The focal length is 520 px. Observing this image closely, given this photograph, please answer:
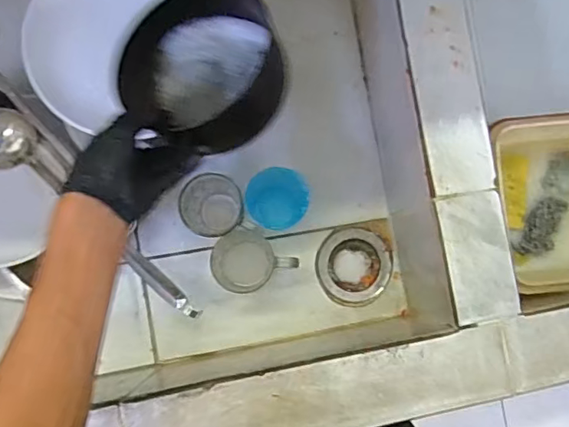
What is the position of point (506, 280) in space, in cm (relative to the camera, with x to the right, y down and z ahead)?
(24.5, 7.3, 55.0)

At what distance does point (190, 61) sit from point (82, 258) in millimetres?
261

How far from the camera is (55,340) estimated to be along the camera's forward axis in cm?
39.2

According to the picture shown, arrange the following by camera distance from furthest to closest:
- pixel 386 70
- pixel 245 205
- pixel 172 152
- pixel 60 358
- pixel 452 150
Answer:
pixel 386 70 > pixel 245 205 > pixel 452 150 > pixel 172 152 > pixel 60 358

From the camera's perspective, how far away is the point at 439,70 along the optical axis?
569mm

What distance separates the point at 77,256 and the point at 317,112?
1.514 feet

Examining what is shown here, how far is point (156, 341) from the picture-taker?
0.75 meters

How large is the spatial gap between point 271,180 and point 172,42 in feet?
0.62

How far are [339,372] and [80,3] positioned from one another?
20.78 inches

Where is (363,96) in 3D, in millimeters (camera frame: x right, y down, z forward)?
(120, -173, 777)

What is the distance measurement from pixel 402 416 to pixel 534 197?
1.298 ft

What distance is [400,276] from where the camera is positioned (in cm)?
76.2

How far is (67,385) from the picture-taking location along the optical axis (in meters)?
0.39

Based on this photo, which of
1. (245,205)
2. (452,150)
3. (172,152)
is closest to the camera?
(172,152)

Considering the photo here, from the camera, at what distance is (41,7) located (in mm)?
672

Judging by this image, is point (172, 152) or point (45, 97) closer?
point (172, 152)

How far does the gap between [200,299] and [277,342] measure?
128mm

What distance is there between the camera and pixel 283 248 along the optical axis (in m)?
0.76

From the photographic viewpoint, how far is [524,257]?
28.48 inches

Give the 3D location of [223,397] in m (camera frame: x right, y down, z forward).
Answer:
(-0.060, 0.187, 0.533)

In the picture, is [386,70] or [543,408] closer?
[386,70]

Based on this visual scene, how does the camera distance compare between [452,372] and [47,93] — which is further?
[47,93]

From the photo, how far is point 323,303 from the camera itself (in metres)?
0.75
